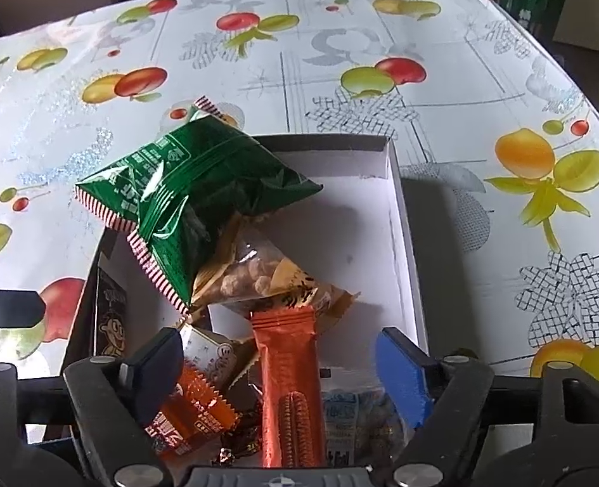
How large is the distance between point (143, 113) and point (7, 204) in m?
0.162

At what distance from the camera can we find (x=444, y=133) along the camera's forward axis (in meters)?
0.388

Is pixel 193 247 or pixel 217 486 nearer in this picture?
pixel 217 486

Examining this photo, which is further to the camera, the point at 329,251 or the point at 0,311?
the point at 329,251

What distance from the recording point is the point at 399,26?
519mm

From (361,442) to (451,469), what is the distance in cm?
16.6

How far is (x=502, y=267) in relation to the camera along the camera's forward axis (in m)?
0.299

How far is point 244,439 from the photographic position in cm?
22.4

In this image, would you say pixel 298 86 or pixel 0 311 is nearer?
pixel 0 311

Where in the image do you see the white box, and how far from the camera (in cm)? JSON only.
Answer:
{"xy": [401, 233], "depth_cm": 29.1}

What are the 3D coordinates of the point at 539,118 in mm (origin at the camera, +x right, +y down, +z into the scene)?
(220, -111, 382)

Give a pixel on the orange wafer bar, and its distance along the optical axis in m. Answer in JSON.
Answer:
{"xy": [290, 398], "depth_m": 0.199}

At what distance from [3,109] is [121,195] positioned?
0.354m

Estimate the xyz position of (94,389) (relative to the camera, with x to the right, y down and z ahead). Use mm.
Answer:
(-39, 28, 81)

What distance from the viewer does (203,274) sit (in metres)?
0.263

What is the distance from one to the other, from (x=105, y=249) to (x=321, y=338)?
149mm

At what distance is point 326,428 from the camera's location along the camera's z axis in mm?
208

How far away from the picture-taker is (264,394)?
206mm

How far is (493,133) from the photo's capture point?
384mm
